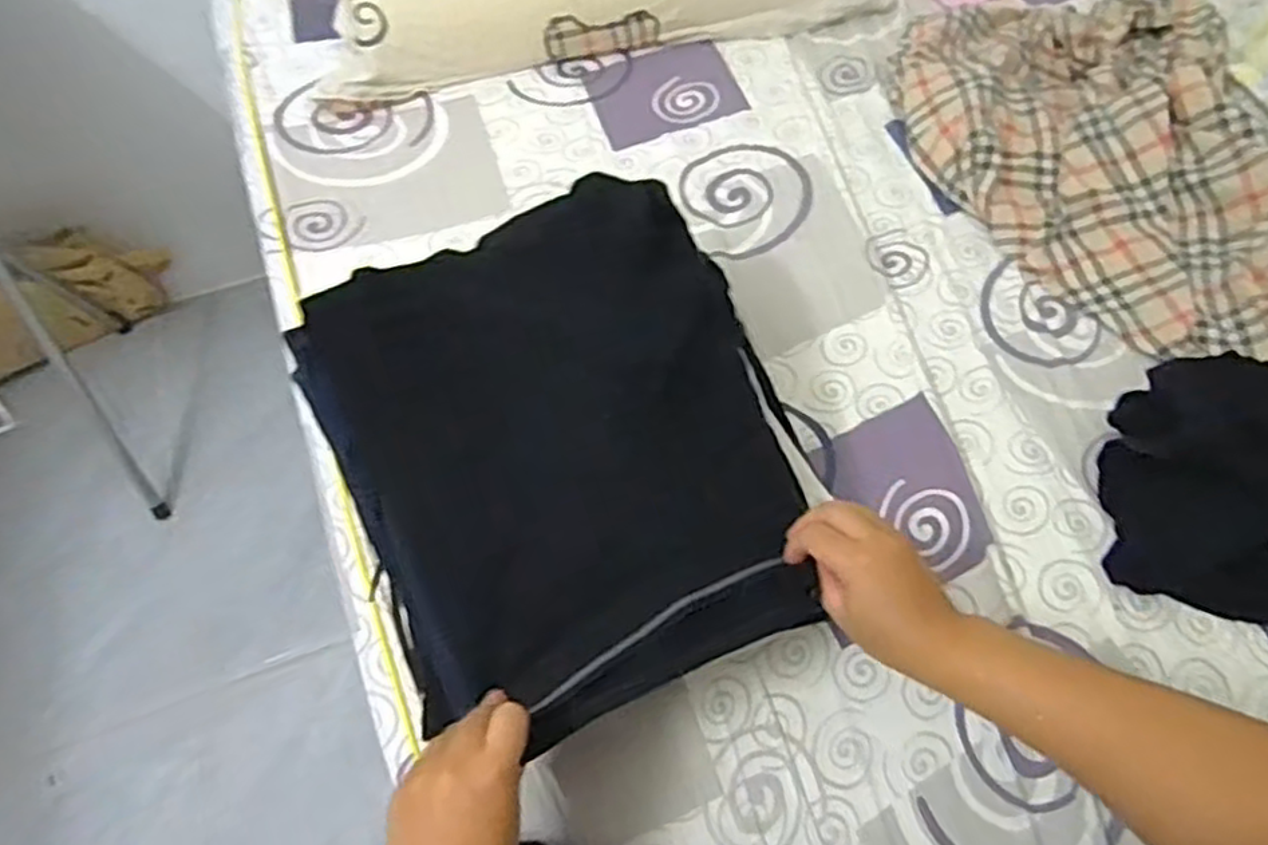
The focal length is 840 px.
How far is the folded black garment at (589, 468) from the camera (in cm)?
58.4
